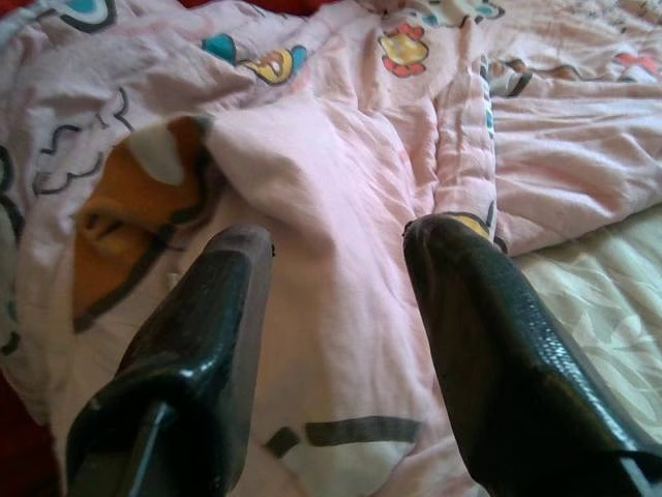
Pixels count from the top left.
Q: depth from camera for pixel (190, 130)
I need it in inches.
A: roughly 8.0 in
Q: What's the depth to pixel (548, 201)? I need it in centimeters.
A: roughly 30.0 cm
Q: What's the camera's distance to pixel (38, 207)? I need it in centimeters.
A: roughly 32.3 cm
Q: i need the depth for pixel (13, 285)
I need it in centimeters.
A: roughly 35.1 cm
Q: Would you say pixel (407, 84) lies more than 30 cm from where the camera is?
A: yes
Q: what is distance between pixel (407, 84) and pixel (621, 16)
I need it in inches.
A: roughly 15.6 in
